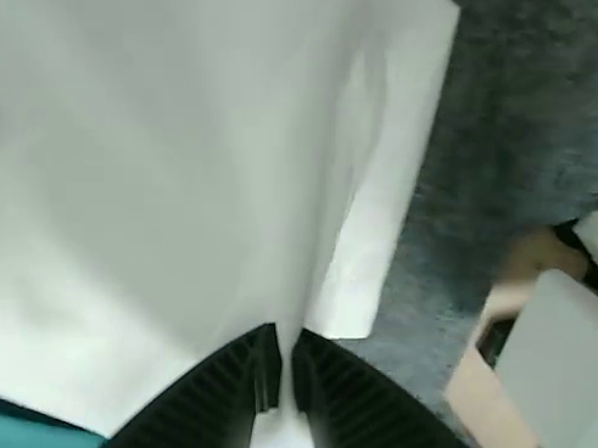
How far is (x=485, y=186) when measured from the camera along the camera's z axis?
175 mm

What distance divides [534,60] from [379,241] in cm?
7.0

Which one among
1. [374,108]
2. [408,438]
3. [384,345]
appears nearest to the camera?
[408,438]

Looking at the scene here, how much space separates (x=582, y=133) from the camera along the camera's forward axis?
0.17 meters

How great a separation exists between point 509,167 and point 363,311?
0.07 meters

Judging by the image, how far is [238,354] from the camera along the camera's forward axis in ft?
0.40

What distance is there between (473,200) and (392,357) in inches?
2.54

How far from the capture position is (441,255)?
0.18m

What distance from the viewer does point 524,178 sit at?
0.570 ft

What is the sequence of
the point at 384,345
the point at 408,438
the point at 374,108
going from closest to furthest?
1. the point at 408,438
2. the point at 374,108
3. the point at 384,345

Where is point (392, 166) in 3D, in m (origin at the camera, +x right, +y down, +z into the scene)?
(0.028, -0.017, 0.165)

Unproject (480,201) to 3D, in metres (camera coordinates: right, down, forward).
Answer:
(0.059, -0.007, 0.176)

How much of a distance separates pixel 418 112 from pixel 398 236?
43 mm

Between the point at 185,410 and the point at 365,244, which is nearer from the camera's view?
the point at 185,410

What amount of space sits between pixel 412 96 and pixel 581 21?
0.177ft

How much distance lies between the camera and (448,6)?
0.15m

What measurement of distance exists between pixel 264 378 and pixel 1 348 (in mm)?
97

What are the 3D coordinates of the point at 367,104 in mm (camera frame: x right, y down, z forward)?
(19, -33, 152)

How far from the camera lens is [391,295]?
0.19m

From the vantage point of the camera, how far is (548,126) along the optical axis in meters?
0.17

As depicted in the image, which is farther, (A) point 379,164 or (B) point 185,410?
(A) point 379,164

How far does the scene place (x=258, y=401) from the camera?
0.12 metres

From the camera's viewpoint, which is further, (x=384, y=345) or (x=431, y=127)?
(x=384, y=345)
